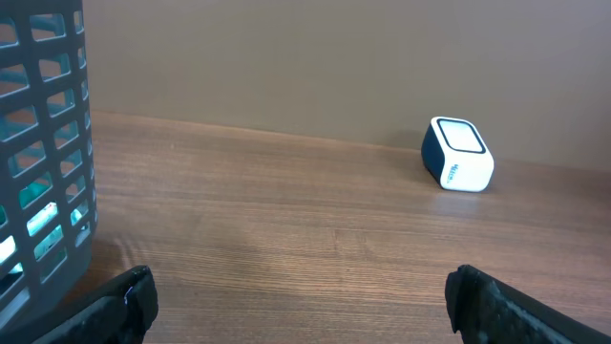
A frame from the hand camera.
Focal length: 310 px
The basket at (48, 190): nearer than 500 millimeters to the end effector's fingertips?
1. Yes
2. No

1

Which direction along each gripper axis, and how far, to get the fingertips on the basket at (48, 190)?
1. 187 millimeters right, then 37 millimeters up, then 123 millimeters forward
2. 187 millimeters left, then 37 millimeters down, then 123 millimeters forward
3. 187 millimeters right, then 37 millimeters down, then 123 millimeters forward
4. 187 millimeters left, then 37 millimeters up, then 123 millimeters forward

2

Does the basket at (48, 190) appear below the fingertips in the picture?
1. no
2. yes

1

